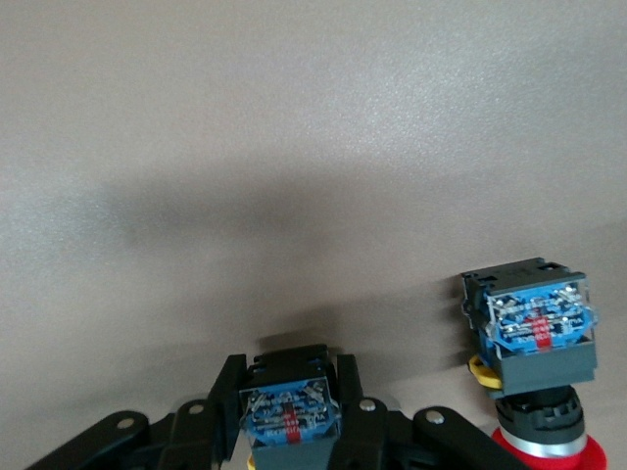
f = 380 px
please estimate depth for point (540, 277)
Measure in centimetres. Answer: 13.0 centimeters
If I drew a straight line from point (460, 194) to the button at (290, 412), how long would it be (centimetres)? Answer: 10.4 centimeters
